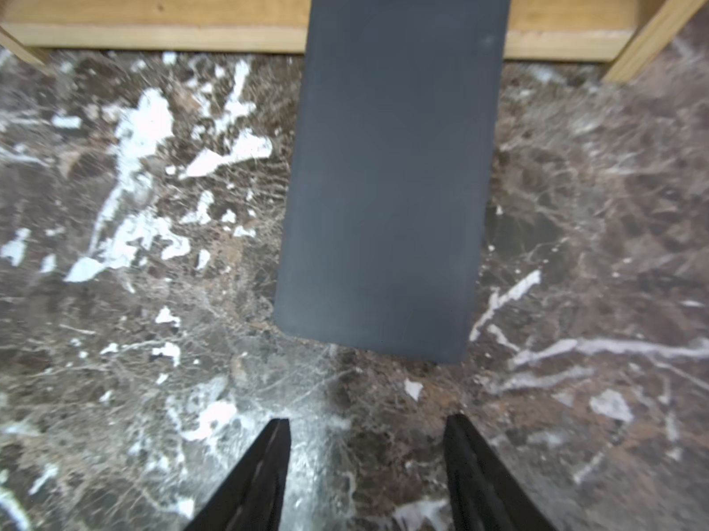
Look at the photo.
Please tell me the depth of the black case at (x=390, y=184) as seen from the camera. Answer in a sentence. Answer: It's roughly 101 mm from the lens.
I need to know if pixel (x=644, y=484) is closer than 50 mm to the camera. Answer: Nope.
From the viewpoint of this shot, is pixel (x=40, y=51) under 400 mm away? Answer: Yep.
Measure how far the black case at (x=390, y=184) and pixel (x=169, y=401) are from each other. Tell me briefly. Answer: 129 mm
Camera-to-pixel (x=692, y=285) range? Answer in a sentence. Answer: It's 112 mm away.
